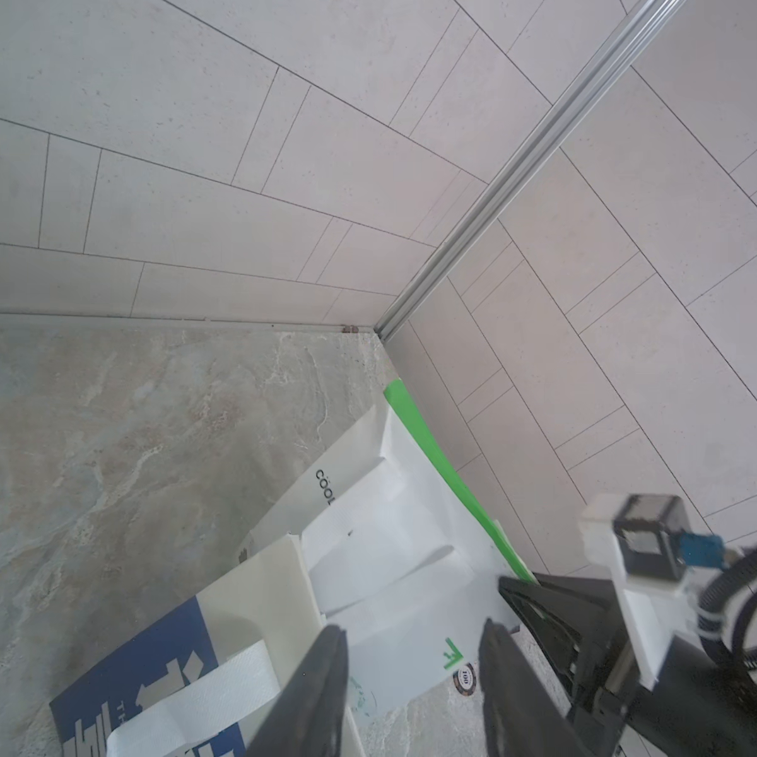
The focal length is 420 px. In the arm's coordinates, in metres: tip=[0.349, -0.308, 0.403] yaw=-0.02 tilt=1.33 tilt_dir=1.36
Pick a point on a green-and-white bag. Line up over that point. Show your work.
Green-and-white bag: at (405, 525)
Spot straight below the gripper: below the picture
Error right in the picture ≈ 0.112 m
Error up in the picture ≈ 0.139 m
Picture right, in the arm's axes = (cos(yaw), sin(yaw)) = (cos(-0.02), sin(-0.02)) = (1.000, -0.020)
Picture up, in the arm's axes = (-sin(yaw), cos(yaw)) = (0.020, 1.000)
Move = error right * picture right + error up * picture up = 0.112 * (1.000, -0.020) + 0.139 * (0.020, 1.000) = (0.115, 0.137) m
Target = tip + move = (0.349, -0.308) + (0.115, 0.137) = (0.464, -0.171) m
Distance to move = sqrt(0.115^2 + 0.137^2) = 0.179 m
Lined up before moving (within 0.02 m)? 0.179 >= 0.02, so no
